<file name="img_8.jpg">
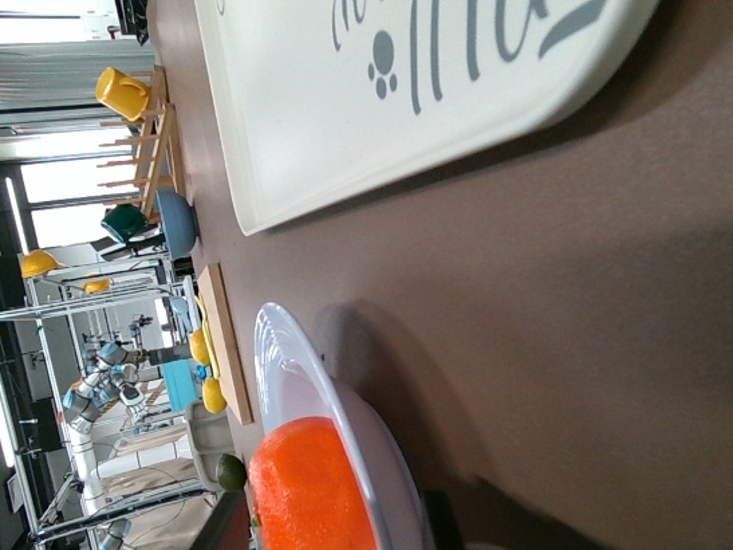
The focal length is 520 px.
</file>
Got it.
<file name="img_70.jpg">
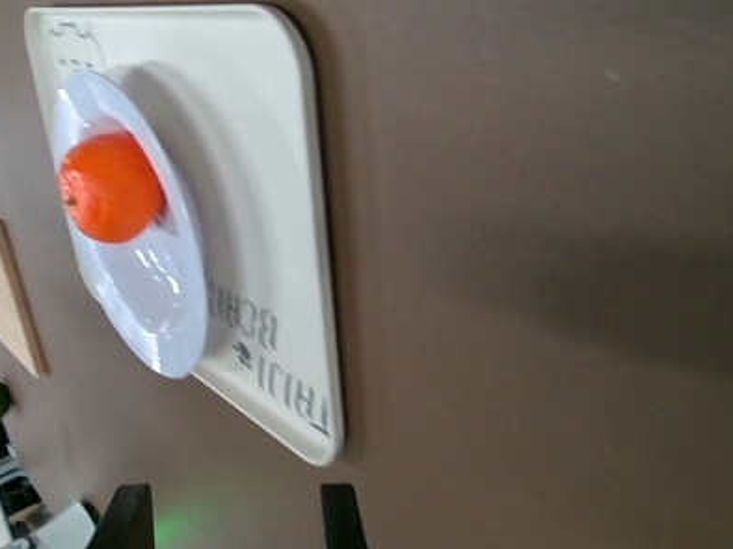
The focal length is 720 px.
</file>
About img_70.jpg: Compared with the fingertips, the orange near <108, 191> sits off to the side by 3.9 inches left.
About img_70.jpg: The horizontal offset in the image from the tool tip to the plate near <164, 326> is 2.9 inches left.
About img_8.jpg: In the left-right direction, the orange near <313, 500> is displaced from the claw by 0.4 inches left.
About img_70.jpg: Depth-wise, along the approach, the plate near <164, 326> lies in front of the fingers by 14.9 inches.
